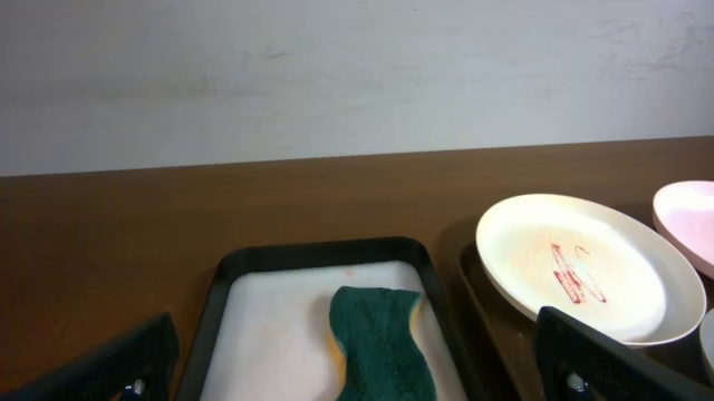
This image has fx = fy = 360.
The white plate at (573, 257) sideways from the fingers: how far?
1) 8.4 in right 2) 8.4 in left
Answer: 1
Left of the end effector or right of it, where's the green sponge at (380, 361)?
1) right 2) left
Answer: 1
What distance separates the white plate at (573, 257) from the camera?
1) 7.3 in 2) 14.1 in
Answer: 2
Along the gripper's pointing direction, how far is the fingertip plane from the green sponge at (380, 361)?
1) 3.8 in 2) 1.9 in
Answer: 1
